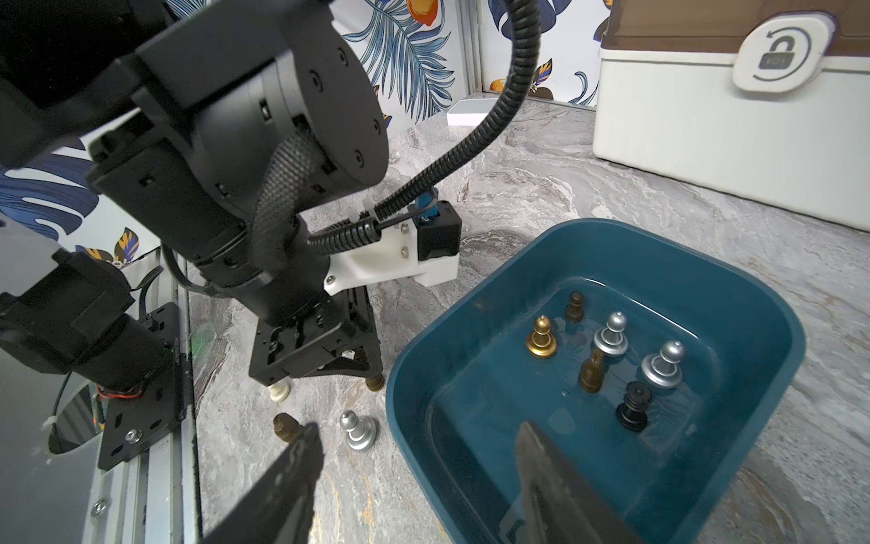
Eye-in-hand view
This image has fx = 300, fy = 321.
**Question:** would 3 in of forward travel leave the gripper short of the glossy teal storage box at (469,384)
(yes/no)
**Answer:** yes

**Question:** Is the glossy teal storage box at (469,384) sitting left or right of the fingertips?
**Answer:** right

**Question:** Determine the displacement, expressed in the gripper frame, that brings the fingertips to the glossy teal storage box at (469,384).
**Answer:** right by 1.5 in, down by 4.4 in and forward by 5.1 in

